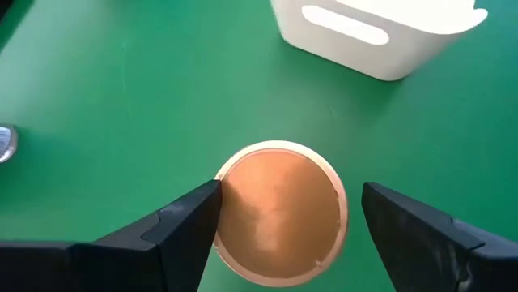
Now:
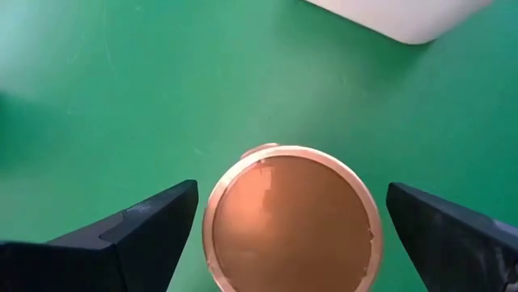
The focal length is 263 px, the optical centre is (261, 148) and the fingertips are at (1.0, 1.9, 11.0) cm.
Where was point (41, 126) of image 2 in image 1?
[56, 159]
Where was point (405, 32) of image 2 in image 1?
[379, 70]
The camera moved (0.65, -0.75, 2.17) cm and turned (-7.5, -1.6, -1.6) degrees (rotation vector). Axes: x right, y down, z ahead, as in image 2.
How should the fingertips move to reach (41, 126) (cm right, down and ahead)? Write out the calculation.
In image 1: (56, 159)
Lens distortion: small
With the camera's turn undone = (56, 159) rotated by (7.5, 1.6, 1.6) degrees = (67, 119)
Disparity in x = 67 − 41 = 26 px
Pixels from centre = 67 − 261 = -194 px
Depth = (focal length × move right − pixels from centre × move ahead) / disparity = (263 × 0.65 − (-194) × 2.17) / 26 = (170.95 − (-420.98)) / 26 = 591.93 / 26 = 22.8 cm
Right of the camera ≈ -19.3 cm
Down from the camera ≈ -2.0 cm
From the fingertips = (right, down, depth) − fingertips = (-19.3, -2.0, 22.8) − (1.0, 1.9, 11.0) = (-20.3, -3.9, 11.8) cm
Is that point where the fingertips would close? no
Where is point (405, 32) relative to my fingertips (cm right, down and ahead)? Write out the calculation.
In image 1: (379, 70)
Lens distortion: small
With the camera's turn undone = (379, 70) rotated by (7.5, 1.6, 1.6) degrees = (397, 33)
Disparity in x = 397 − 405 = -8 px, too small to triangulate
Depth ≈ 16.3 cm
Right of the camera = (x − centre x) × depth / focal length = (405 − 261) × 16.3 / 263 = 8.9 cm
Down from the camera = (y − centre y) × depth / focal length = (32 − 148) × 16.3 / 263 = -7.2 cm
From the fingertips = (right, down, depth) − fingertips = (8.9, -7.2, 16.3) − (1.0, 1.9, 11.0) = (7.9, -9.1, 5.3) cm
Is that point where the fingertips would close? no
